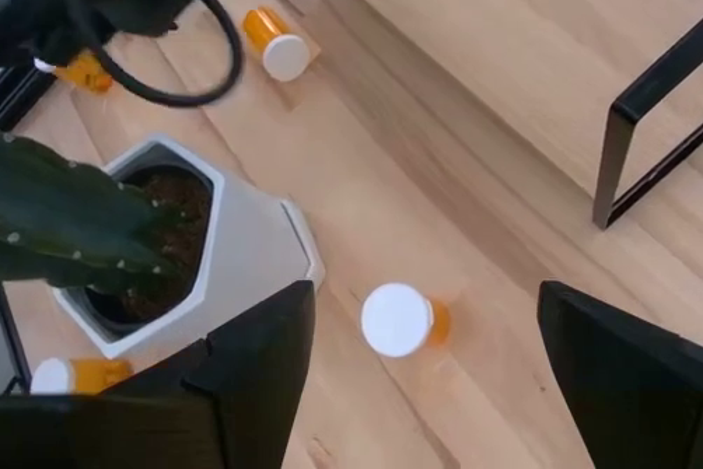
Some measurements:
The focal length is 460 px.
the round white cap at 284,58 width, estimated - 1.7in
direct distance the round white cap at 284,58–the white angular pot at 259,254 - 8.4in
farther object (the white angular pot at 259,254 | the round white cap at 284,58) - the round white cap
